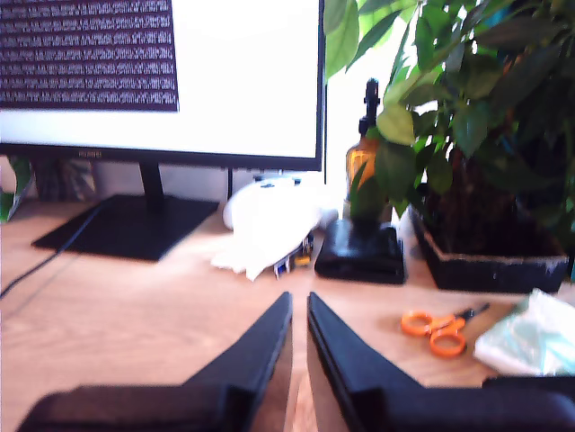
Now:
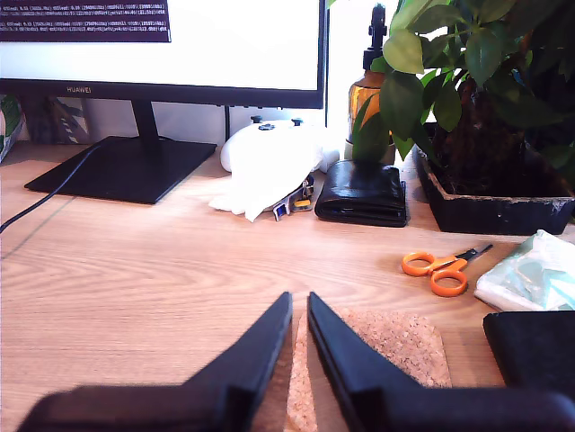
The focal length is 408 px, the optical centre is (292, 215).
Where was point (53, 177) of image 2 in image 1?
[59, 236]
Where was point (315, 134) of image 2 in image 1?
[314, 193]
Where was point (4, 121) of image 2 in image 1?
[15, 179]
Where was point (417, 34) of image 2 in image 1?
[408, 109]
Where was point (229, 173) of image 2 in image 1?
[231, 230]
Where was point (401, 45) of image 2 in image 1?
[393, 117]
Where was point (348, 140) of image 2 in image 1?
[346, 200]
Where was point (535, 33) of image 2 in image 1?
[518, 107]
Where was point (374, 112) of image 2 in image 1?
[370, 176]
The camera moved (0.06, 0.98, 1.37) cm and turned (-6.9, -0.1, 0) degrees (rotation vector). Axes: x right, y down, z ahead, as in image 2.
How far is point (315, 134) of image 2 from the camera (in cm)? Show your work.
Match in image 1: (314, 193)
Lens distortion: small
With the camera's turn undone = (314, 193) rotated by (6.9, 0.1, 0) degrees = (315, 143)
Parallax in y = 143 − 134 = 9 px, too small to triangulate
Depth ≈ 48.6 cm
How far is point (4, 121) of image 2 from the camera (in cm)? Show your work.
Match in image 1: (15, 179)
Lens distortion: small
With the camera's turn undone = (15, 179) rotated by (6.9, 0.1, 0) degrees = (11, 129)
Parallax in y = 129 − 121 = 8 px, too small to triangulate
Depth ≈ 57.6 cm
